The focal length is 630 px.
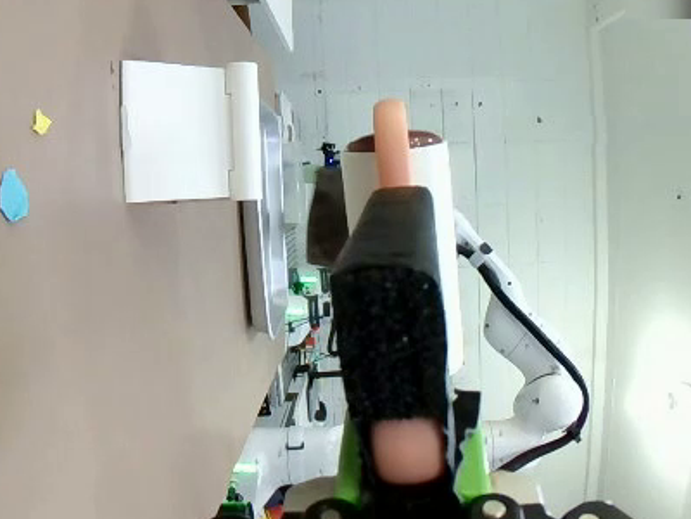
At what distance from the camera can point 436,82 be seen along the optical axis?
410.9 cm

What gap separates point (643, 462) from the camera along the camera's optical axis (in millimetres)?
3395

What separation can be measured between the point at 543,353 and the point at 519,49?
134.80 inches

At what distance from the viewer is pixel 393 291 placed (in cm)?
8.9

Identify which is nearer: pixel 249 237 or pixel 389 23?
pixel 249 237

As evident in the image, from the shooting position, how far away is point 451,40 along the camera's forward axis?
4.070 m

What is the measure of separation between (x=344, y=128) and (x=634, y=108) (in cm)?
190.1

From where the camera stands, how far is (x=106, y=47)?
1.274 ft

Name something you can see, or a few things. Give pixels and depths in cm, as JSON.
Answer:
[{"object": "lint roller", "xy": [393, 262], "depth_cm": 8.9}]

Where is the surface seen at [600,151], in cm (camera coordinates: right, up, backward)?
(175.5, 73.6, -403.5)

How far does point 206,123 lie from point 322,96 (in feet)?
12.519

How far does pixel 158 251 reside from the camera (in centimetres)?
50.4

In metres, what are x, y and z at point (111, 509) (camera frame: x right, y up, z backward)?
(-0.150, -0.160, -0.362)

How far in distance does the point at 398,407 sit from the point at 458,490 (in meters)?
0.022

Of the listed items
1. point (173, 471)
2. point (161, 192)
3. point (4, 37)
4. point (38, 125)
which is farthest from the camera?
point (173, 471)

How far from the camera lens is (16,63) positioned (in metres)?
0.270

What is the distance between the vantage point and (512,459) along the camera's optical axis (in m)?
1.126

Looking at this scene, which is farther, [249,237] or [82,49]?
[249,237]
